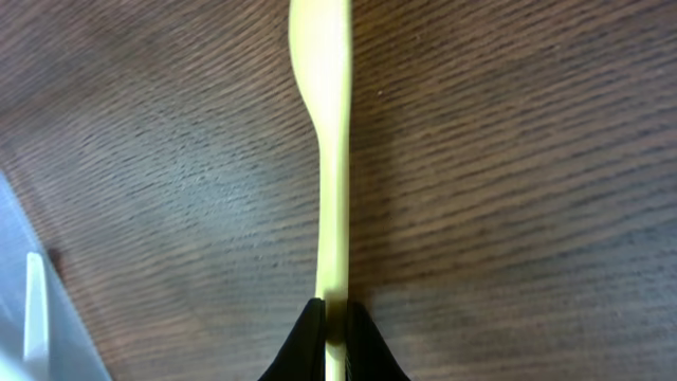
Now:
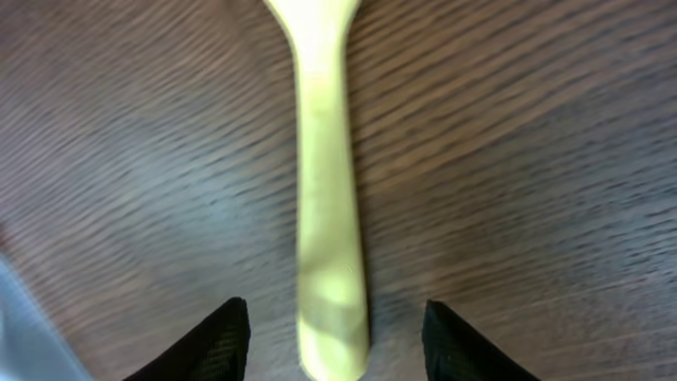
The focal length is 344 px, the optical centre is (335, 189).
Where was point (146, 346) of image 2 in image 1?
out of view
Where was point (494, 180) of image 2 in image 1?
[555, 288]
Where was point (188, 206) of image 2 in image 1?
[250, 265]
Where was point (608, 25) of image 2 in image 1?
out of view
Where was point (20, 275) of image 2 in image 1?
[74, 301]
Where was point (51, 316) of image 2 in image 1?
[96, 343]
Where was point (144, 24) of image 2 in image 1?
[234, 96]
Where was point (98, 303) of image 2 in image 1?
[145, 338]
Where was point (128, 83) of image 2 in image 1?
[210, 145]
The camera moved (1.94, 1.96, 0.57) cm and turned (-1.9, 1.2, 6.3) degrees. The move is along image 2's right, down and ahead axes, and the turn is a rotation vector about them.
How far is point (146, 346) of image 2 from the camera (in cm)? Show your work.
Same point in image 1: out of view, so can't triangulate
Depth by eye ≈ 13.3 cm
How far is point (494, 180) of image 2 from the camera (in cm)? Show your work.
Same point in image 1: (555, 288)
Lens distortion: small
Corrected for the turn = (555, 288) rotated by (1.9, -1.2, -6.3) degrees = (552, 251)
Shift in y = 251 - 180 = 71 px
Pixels from centre = 251 - 189 = 62 px
Depth = (focal length · move down - pixels from centre · move ahead) / shift = (344 · 1.96 - 62 · 0.57) / 71 = (674.24 - 35.34) / 71 = 638.9 / 71 = 9.0 cm
